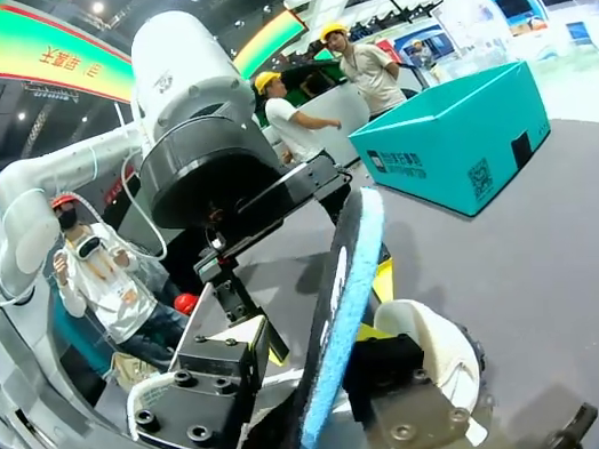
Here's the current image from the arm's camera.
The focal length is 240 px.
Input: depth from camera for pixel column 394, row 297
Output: approx. 251 mm
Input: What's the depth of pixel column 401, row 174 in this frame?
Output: approx. 408 mm
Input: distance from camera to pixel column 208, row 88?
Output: approx. 155 mm
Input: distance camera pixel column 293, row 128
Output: approx. 2213 mm
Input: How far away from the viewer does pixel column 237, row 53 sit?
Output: approx. 5240 mm
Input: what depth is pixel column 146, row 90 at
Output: approx. 158 mm
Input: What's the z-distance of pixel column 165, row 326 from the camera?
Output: approx. 1137 mm
